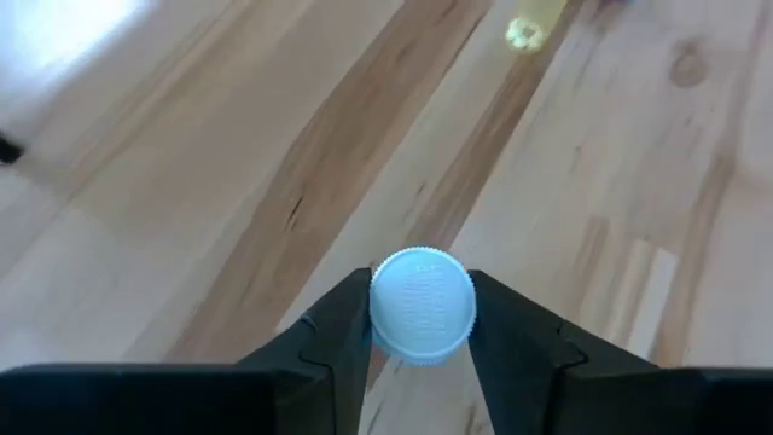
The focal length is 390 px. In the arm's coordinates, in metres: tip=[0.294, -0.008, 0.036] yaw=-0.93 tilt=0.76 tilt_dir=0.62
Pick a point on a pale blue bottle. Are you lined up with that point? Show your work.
Pale blue bottle: pixel (422, 306)
Where the gripper would land, going straight down: (425, 289)
Offset right in the picture ~ -0.002 m
Offset up in the picture ~ -0.008 m
Picture right, in the arm's axes = (cos(yaw), sin(yaw)) = (cos(-0.93), sin(-0.93)) = (0.598, -0.802)
Picture up, in the arm's axes = (-sin(yaw), cos(yaw)) = (0.802, 0.598)
Move = offset right * picture right + offset up * picture up = -0.002 * (0.598, -0.802) + (-0.008) * (0.802, 0.598) = (-0.008, -0.003) m
Goal = tip + move = (0.294, -0.008) + (-0.008, -0.003) = (0.286, -0.011) m
Distance to move = sqrt((-0.008)**2 + (-0.003)**2) = 0.009 m
Lined up (within 0.02 m)? 0.009 < 0.02, so yes
